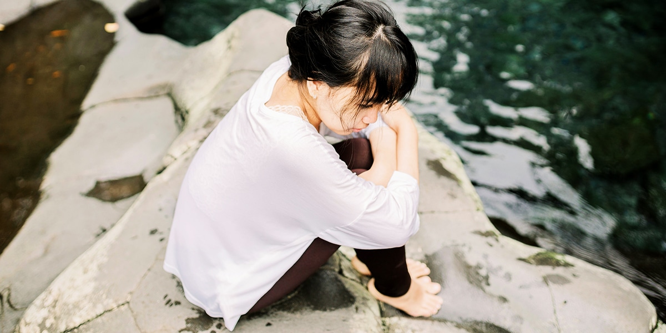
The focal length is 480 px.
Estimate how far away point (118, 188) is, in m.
3.139
